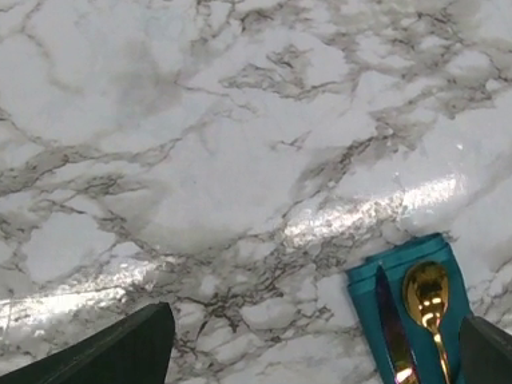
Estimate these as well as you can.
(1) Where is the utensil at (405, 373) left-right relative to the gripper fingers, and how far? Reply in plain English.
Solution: 6.1 centimetres right, roughly.
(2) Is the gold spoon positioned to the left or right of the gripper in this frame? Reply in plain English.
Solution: That's right.
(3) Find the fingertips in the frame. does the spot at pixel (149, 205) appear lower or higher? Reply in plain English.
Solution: In the frame, the spot at pixel (149, 205) appears higher than the fingertips.
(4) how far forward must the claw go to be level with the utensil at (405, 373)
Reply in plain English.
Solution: I'd say 10.9 centimetres.
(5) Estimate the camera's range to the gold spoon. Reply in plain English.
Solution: Somewhere near 39.4 centimetres.
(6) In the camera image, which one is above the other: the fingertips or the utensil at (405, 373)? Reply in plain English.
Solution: In the camera image, the fingertips are above the utensil at (405, 373).
